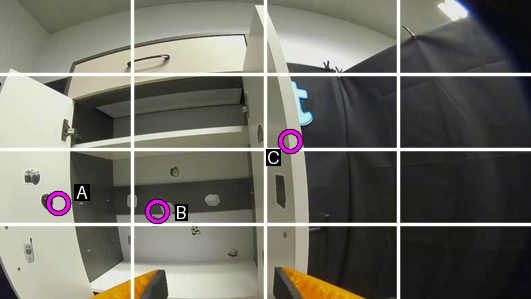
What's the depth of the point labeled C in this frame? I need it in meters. About 0.20 m.
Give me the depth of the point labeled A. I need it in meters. About 0.29 m.
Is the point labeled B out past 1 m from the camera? Nope.
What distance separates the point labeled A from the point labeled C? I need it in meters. About 0.48 m.
